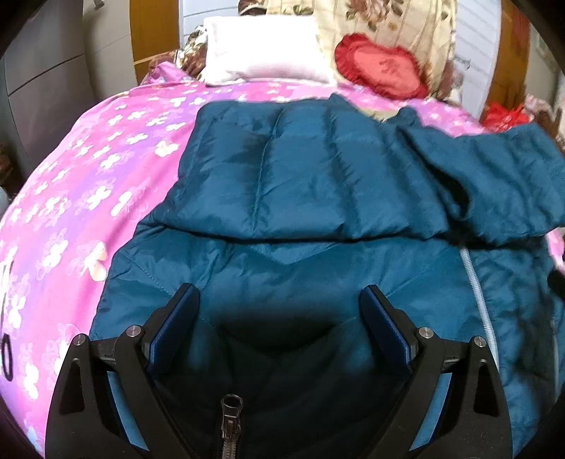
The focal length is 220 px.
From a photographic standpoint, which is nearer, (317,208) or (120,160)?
(317,208)

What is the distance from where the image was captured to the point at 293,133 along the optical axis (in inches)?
7.67

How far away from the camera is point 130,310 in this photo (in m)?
0.094

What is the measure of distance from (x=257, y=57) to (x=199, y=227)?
649 millimetres

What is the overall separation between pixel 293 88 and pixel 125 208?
49.7 centimetres

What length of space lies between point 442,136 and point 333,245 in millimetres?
173

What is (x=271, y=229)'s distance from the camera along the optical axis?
0.407 ft

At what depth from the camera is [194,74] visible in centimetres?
60.7

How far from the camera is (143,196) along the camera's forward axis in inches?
7.28

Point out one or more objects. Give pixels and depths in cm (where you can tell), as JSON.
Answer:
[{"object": "pink flowered cover", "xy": [71, 198]}, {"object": "red heart cushion", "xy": [381, 71], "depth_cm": 64.8}, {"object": "white pillow", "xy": [265, 53], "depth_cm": 50.6}]

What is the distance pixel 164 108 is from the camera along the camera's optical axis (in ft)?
1.232

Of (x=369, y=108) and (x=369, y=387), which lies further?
(x=369, y=108)

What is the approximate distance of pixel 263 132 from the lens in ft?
0.635

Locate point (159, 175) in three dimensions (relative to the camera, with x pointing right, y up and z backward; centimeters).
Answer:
(-13.1, 6.2, -20.7)

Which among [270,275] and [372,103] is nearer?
[270,275]

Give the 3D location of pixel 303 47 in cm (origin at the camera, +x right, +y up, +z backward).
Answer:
(7.9, 61.5, -53.3)

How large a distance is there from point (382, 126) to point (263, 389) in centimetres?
28.8

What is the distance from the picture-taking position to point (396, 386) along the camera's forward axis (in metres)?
0.069
